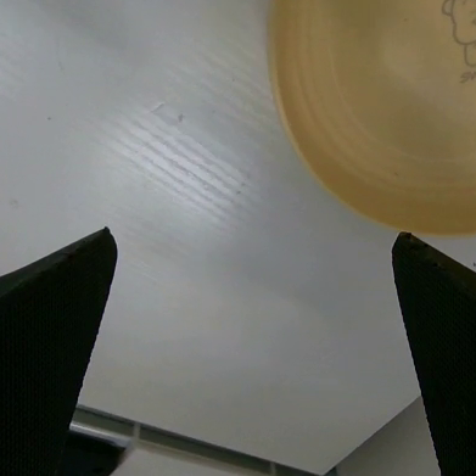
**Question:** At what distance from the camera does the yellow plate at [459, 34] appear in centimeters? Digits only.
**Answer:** 21.4

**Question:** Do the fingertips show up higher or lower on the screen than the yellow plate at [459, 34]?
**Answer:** lower

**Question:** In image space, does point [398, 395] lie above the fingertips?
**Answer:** no

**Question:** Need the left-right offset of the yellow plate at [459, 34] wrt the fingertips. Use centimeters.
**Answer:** right: 9.0

